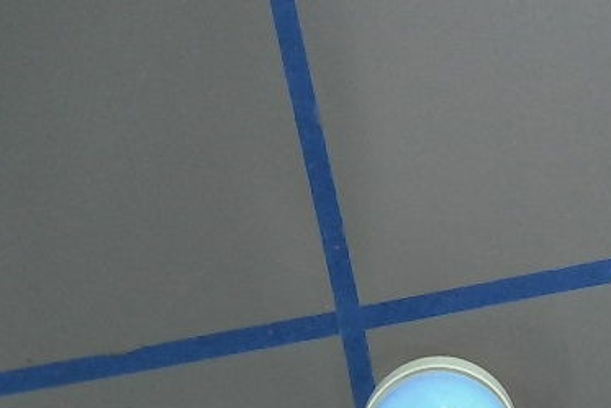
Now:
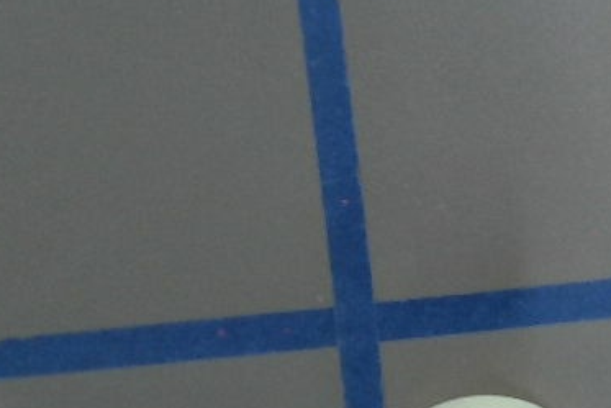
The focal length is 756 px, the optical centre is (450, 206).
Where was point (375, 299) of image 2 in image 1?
[360, 304]
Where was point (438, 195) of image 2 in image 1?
[392, 238]
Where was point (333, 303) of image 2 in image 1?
[335, 309]
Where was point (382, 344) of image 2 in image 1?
[367, 331]
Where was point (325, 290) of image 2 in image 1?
[329, 301]
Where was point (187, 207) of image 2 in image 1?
[242, 259]
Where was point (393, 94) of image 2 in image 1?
[360, 179]
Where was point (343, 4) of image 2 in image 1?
[324, 128]
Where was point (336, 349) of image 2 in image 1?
[339, 336]
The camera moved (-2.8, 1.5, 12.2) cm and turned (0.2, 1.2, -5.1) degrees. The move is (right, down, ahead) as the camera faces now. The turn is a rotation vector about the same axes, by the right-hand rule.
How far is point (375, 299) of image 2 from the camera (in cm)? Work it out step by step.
Match in image 1: (360, 304)
Lens distortion: small
Without the rotation = (360, 304) rotated by (-0.2, -1.2, 5.1) degrees = (335, 298)
Shift in x = 335 - 375 = -40 px
Pixels from centre = 335 - 450 = -115 px
Depth = (focal length * move right - pixels from centre * move ahead) / shift = (756 * (-2.8) - (-115) * 12.2) / (-40) = (-2116.8 - (-1403)) / (-40) = -713.8 / (-40) = 17.8 cm
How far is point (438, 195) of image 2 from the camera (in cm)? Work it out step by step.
Match in image 1: (392, 238)
Lens distortion: small
Without the rotation = (392, 238) rotated by (-0.2, -1.2, 5.1) degrees = (373, 235)
Shift in x = 373 - 438 = -65 px
Pixels from centre = 373 - 450 = -77 px
Depth = (focal length * move right - pixels from centre * move ahead) / shift = (756 * (-2.8) - (-77) * 12.2) / (-65) = (-2116.8 - (-939.4)) / (-65) = -1177.4 / (-65) = 18.1 cm
